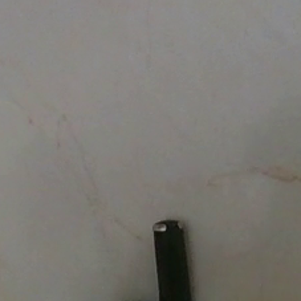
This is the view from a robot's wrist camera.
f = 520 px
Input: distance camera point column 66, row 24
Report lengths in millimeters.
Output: 115 mm.
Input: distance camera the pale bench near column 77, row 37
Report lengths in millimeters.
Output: 115 mm.
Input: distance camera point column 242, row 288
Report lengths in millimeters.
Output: 105 mm.
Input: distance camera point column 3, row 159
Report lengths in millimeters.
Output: 119 mm.
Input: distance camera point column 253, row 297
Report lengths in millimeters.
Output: 104 mm.
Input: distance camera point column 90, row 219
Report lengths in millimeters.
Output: 113 mm.
